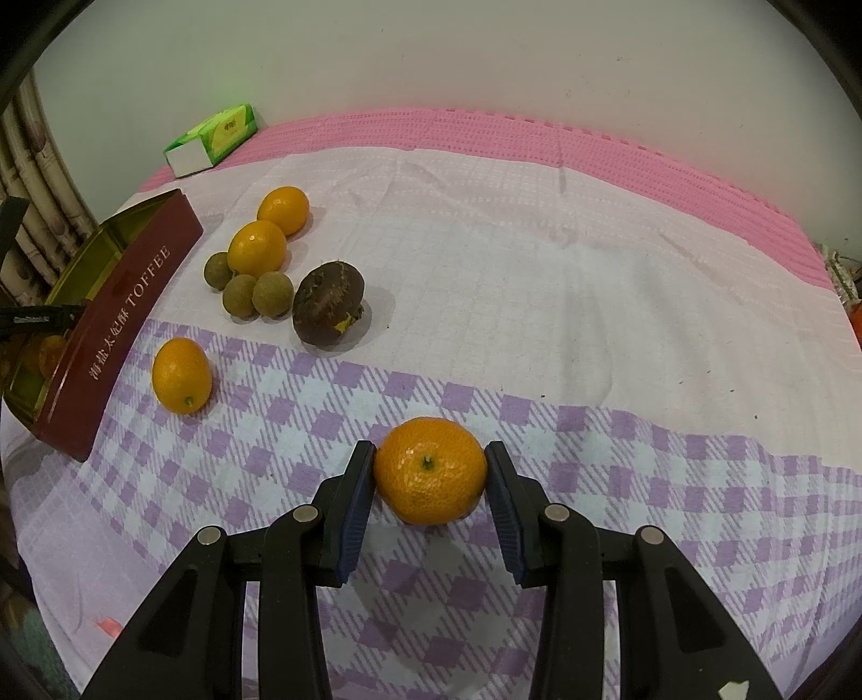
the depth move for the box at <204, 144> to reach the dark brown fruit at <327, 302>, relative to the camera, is closer
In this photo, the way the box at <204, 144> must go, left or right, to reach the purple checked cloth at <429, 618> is right.
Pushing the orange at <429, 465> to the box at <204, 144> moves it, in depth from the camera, farther
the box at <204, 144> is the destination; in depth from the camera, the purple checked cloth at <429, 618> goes farther
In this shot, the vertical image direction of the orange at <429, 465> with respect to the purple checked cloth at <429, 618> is up.
